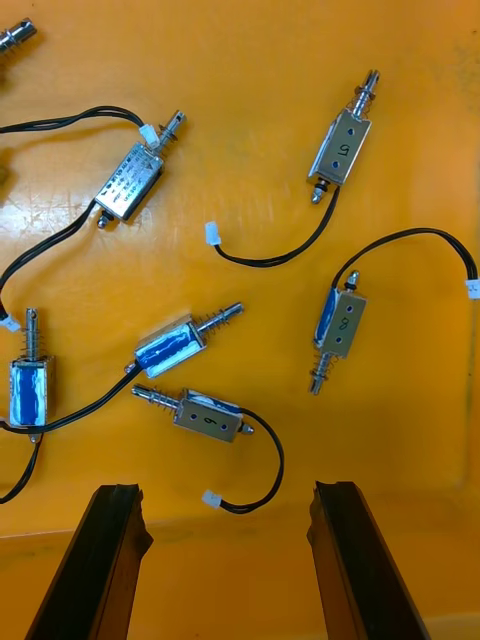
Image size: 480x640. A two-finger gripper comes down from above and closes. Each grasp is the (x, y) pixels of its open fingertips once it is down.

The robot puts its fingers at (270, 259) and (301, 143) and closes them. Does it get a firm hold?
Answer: No

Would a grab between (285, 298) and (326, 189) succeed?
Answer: No

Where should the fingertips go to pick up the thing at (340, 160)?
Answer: [[292, 144], [362, 182]]

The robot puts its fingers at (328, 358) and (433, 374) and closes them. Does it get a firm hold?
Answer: No

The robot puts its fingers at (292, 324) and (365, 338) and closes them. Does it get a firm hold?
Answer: Yes

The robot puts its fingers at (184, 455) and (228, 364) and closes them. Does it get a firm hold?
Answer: Yes

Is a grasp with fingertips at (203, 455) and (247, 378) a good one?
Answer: Yes

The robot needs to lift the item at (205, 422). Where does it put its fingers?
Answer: [[171, 437], [201, 369]]

